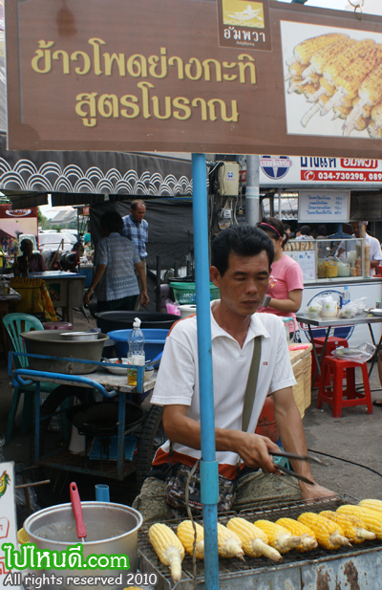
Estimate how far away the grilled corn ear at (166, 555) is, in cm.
170.6
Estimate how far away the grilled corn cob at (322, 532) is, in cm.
177.3
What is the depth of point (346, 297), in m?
8.227
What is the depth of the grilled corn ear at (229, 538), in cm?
169.9
